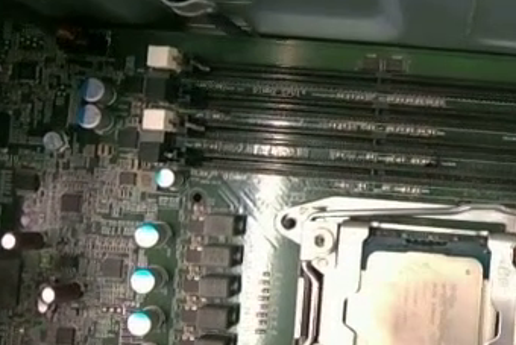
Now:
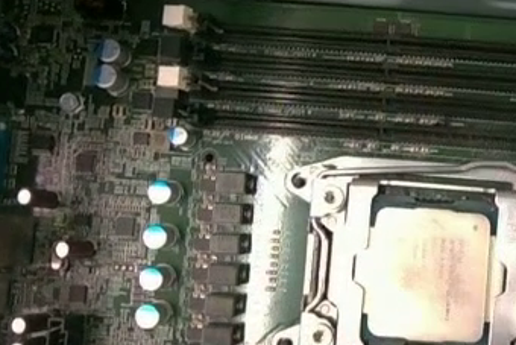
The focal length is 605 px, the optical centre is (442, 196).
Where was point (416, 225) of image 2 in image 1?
[408, 269]
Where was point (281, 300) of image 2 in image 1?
[271, 342]
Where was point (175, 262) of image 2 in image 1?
[163, 304]
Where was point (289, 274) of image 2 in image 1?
[279, 316]
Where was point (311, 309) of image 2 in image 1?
out of view
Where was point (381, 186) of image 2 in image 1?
[372, 228]
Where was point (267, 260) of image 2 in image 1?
[257, 302]
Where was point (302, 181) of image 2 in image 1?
[292, 222]
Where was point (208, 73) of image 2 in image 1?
[195, 112]
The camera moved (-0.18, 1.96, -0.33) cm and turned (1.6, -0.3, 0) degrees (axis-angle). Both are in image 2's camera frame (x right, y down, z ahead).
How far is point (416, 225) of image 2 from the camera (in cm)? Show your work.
In image 1: (408, 269)
Lens distortion: small
With the camera's turn undone = (408, 269) rotated by (-1.6, 0.3, 0) degrees = (411, 286)
Disparity in y = 286 - 225 = 61 px
Pixels from centre = 286 - 196 = 90 px
Depth = (focal length × move down - pixels from centre × move ahead) / disparity = (605 × 1.96 - 90 × (-0.33)) / 61 = (1185.8 - (-29.7)) / 61 = 1215.5 / 61 = 19.9 cm
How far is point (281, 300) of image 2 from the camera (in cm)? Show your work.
In image 1: (271, 342)
Lens distortion: small
With the camera's turn undone = (271, 342) rotated by (-1.6, 0.3, 0) degrees = (273, 360)
Disparity in y = 360 - 300 = 60 px
Pixels from centre = 360 - 196 = 164 px
Depth = (focal length × move down - pixels from centre × move ahead) / disparity = (605 × 1.96 - 164 × (-0.33)) / 60 = (1185.8 - (-54.12)) / 60 = 1239.92 / 60 = 20.7 cm
